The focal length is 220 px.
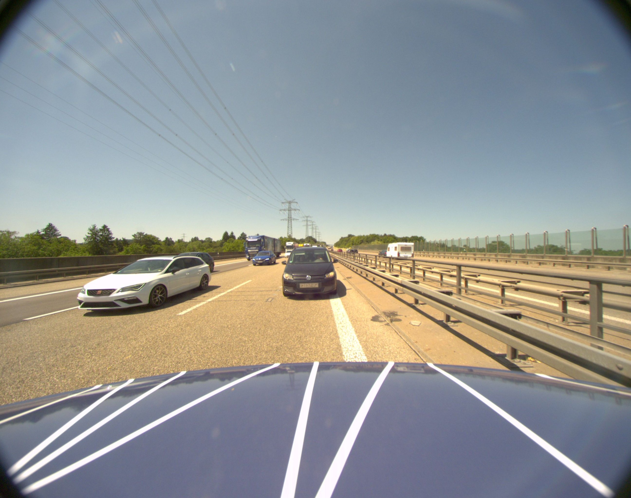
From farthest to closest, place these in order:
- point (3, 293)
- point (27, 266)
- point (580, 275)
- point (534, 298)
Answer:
point (580, 275), point (27, 266), point (3, 293), point (534, 298)

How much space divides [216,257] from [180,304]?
2914 centimetres

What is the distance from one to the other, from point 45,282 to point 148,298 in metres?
13.0

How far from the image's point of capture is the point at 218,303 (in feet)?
23.3

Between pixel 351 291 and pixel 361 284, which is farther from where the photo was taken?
pixel 361 284

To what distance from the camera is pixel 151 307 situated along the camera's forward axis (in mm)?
6036

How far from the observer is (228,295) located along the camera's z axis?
8.46 metres

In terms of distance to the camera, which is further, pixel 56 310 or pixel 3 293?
pixel 3 293

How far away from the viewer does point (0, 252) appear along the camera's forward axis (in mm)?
73694

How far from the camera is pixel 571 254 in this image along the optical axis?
69.0 ft

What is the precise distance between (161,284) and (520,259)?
108 ft

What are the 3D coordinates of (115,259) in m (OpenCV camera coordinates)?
(-16.74, 0.69, 18.46)

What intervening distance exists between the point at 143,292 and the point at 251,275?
8.97 metres

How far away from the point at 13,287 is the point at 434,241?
52.5m

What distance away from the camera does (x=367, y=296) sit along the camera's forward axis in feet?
23.6

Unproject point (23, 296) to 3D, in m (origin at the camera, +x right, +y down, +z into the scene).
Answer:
(-12.47, 1.90, 9.40)

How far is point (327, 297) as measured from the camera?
261 inches

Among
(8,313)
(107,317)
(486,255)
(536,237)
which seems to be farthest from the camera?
(486,255)

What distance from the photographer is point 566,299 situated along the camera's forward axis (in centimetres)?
432

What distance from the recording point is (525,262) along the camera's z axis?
25.3 m

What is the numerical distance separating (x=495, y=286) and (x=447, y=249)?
131ft

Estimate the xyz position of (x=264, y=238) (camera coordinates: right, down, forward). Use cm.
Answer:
(-845, -210, 3572)

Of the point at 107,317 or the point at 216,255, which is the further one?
the point at 216,255
